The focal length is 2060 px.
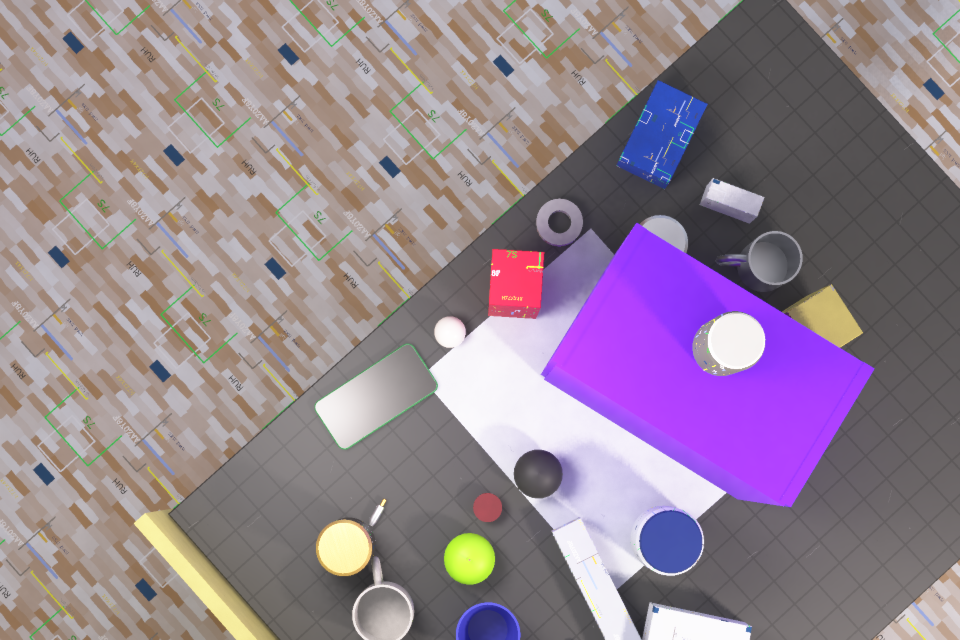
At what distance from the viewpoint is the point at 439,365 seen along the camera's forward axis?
282.4cm

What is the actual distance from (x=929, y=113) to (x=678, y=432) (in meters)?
1.594

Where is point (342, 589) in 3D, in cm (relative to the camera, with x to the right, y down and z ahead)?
(-18.8, 36.8, 280.4)

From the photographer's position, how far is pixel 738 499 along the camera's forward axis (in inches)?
110.77

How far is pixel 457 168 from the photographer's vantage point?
3775 millimetres

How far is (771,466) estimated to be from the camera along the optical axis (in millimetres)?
2396

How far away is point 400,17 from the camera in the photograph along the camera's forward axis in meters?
3.794

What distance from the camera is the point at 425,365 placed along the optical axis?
281.6cm

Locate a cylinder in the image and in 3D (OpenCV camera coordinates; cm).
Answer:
(487,507), at (1.0, 25.5, 279.0)

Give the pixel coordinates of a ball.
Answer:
[449,332]

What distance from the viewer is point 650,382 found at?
240.2 cm

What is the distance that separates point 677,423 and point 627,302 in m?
0.153

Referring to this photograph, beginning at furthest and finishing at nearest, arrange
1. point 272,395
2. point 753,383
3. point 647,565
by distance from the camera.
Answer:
1. point 272,395
2. point 647,565
3. point 753,383

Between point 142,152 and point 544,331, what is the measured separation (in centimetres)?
122.7

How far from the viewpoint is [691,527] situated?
2.688 meters

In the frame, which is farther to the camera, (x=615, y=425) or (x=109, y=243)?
(x=109, y=243)

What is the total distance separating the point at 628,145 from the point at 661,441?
0.433 m

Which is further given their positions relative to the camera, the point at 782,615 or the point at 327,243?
the point at 327,243

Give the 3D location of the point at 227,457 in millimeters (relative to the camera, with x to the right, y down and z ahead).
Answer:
(-459, 250, 3738)
